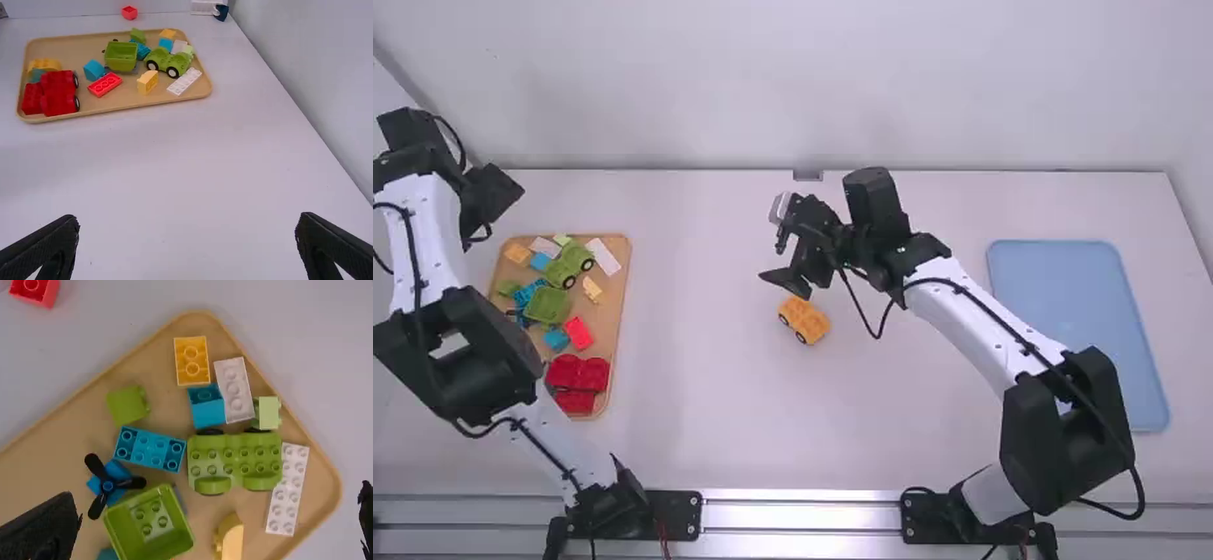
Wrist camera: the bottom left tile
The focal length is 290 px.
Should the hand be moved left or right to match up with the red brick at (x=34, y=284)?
Easy: left.

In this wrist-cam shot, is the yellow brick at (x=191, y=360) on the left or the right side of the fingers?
My answer: left.

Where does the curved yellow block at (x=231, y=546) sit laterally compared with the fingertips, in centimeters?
About 1.2 centimeters right.

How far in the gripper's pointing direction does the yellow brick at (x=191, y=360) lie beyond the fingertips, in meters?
Estimated 0.207 meters.

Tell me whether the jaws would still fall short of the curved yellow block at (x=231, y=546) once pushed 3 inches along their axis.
Yes

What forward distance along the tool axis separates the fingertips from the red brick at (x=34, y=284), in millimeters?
Approx. 231 millimeters.

